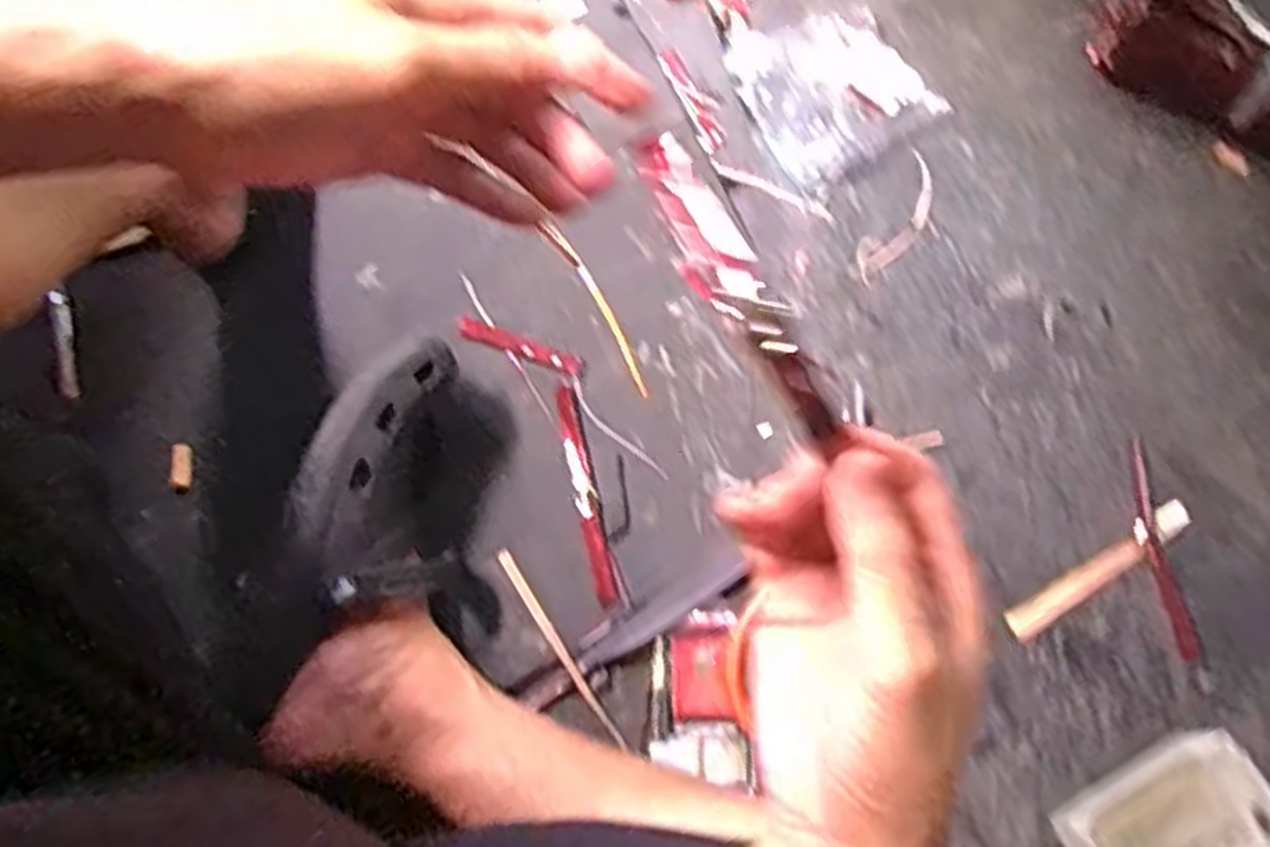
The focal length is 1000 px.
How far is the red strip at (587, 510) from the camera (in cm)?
66.0
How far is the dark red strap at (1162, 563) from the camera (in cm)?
63.1
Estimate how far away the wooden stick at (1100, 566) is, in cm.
62.6
